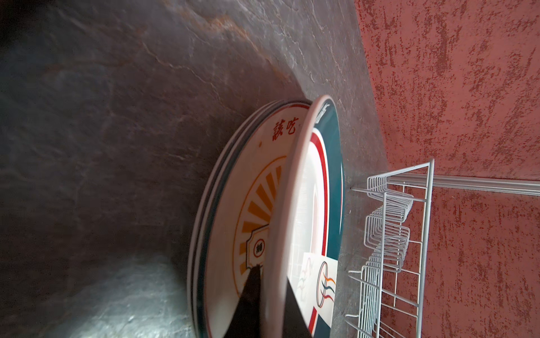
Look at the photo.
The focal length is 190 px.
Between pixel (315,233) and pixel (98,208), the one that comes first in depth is pixel (98,208).
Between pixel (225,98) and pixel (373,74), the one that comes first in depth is pixel (225,98).
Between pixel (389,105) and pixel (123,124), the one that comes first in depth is pixel (123,124).
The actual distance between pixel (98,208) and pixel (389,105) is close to 61.5 cm.
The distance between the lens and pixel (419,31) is 34.6 cm.
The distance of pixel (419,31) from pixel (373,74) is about 11.2 cm.
